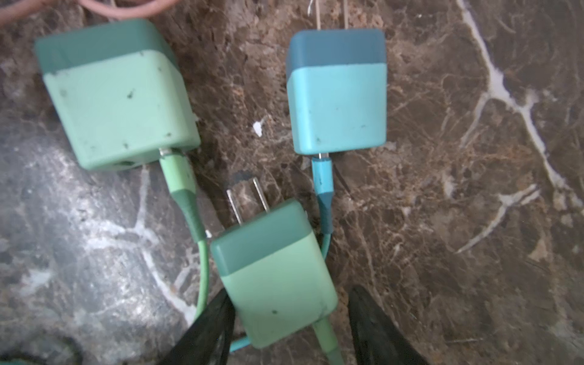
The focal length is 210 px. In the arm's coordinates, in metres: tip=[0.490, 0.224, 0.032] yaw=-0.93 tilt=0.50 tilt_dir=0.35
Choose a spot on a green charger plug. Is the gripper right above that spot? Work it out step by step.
Green charger plug: at (271, 268)
Spot straight below the gripper: (289, 297)
Gap right in the picture: about -0.009 m
Gap up in the picture: about 0.017 m
Picture right, in the arm's axes = (cos(yaw), sin(yaw)) = (cos(-0.93), sin(-0.93)) = (0.598, -0.802)
Picture up, in the arm's axes = (-sin(yaw), cos(yaw)) = (0.802, 0.598)
Move = gap right * picture right + gap up * picture up = -0.009 * (0.598, -0.802) + 0.017 * (0.802, 0.598) = (0.008, 0.017) m
Goal = tip + move = (0.490, 0.224) + (0.008, 0.017) = (0.498, 0.241) m
Length of the move = sqrt(0.008^2 + 0.017^2) = 0.019 m
Lined up (within 0.02 m)? 0.019 < 0.02, so yes
